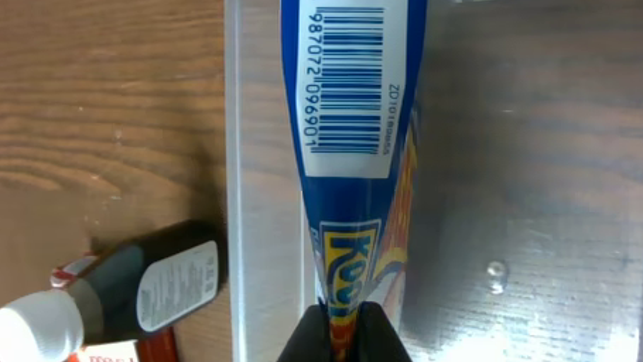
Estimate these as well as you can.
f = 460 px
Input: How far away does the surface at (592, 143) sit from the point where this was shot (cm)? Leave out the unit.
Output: 17.6
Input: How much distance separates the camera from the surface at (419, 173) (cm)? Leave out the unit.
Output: 21.2
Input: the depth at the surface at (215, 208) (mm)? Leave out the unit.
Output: 273
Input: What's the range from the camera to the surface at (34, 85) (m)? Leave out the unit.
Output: 0.337
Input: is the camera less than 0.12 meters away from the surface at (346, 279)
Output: Yes.
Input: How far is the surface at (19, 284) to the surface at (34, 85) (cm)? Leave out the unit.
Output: 16.5
